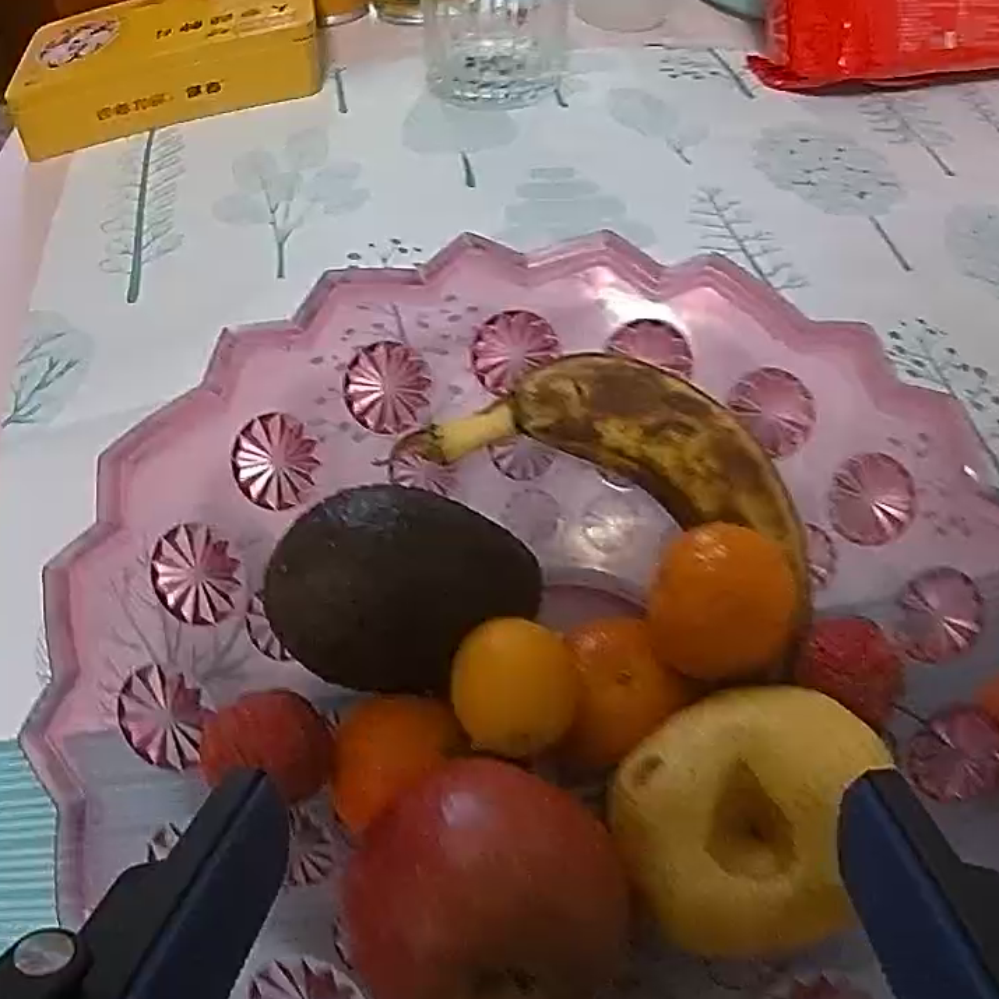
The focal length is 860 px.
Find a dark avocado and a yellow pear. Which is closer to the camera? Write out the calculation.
Dark avocado: pixel (398, 588), depth ≈ 21.6 cm
Yellow pear: pixel (746, 819), depth ≈ 18.7 cm
Compare the depths: 18.7 < 21.6
Closer: yellow pear
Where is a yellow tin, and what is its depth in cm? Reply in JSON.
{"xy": [168, 57], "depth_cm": 37.5}
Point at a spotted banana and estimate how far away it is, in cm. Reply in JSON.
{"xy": [655, 436], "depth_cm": 25.0}
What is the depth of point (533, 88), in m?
0.424
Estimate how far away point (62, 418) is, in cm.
30.6
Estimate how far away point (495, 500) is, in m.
0.282
